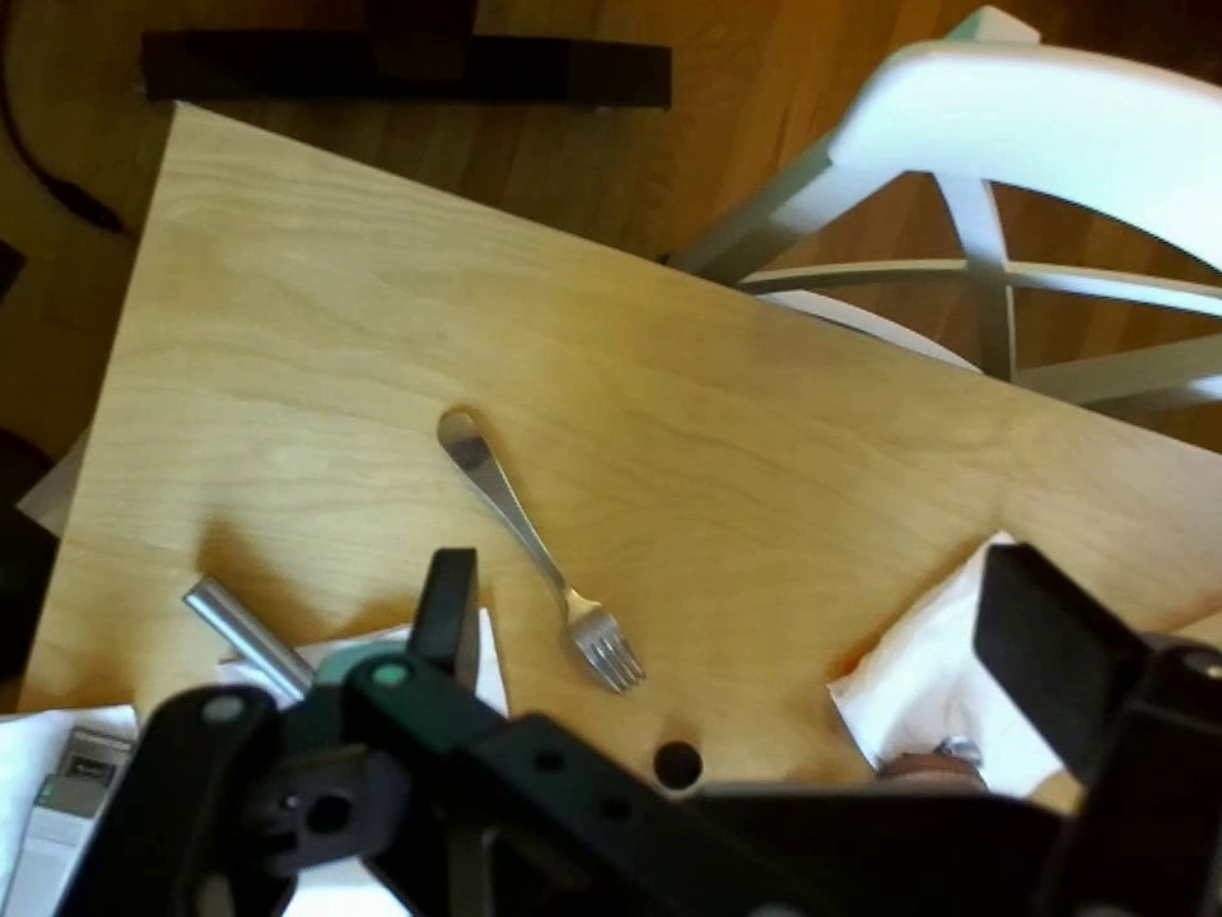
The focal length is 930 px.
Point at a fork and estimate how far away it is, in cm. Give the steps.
Location: (595, 634)
Opposite edges: (442, 416), (631, 687)
Span in pixels = √((631 - 442)² + (687 - 416)²) = 330 px
True span ≈ 20.3 cm
Depth = focal length × true span / span in pixels = 930 × 20.3 / 330 = 57.2 cm
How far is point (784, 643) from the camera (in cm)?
60.2
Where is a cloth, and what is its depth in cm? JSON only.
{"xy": [917, 696], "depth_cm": 61.7}
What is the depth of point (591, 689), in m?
0.585
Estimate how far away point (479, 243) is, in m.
0.534
